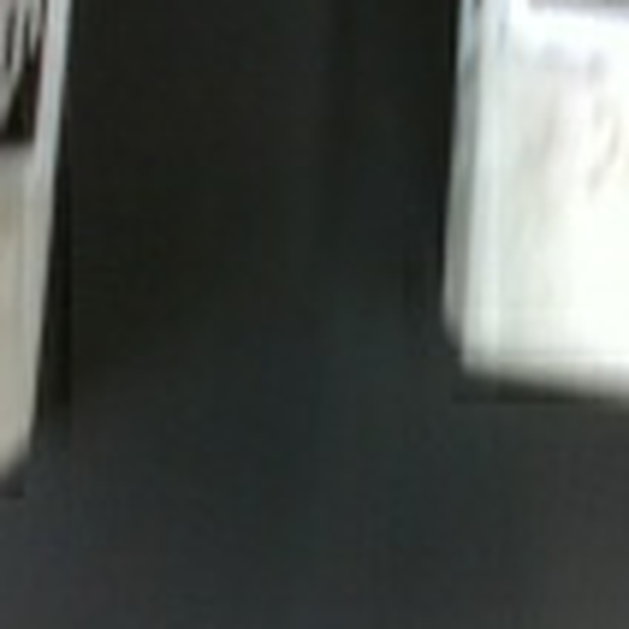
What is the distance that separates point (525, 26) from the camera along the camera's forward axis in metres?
0.094

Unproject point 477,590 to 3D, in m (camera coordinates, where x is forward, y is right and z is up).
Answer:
(0.128, 0.022, -0.021)

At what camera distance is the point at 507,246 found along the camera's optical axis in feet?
0.310

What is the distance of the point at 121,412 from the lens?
129 millimetres

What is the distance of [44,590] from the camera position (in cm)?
13.1

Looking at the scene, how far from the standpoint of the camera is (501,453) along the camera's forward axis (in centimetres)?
12.6

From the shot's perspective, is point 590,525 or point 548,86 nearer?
point 548,86

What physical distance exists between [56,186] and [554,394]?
0.069 m

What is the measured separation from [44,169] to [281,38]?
1.27 inches

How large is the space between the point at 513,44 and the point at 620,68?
0.036ft

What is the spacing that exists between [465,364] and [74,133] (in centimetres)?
5.5

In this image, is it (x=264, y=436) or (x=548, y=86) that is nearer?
(x=548, y=86)

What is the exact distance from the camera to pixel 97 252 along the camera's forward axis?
0.128 meters

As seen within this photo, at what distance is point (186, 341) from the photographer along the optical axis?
0.128 metres

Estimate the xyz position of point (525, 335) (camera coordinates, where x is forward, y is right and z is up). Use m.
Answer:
(0.095, 0.021, -0.001)

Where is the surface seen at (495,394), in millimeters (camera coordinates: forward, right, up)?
(126, 25, -6)

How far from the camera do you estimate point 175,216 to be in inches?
5.01

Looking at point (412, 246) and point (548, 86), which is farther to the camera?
point (412, 246)

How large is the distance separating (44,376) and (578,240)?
0.073 metres

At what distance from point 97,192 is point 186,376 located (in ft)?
0.060

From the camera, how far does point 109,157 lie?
0.417ft
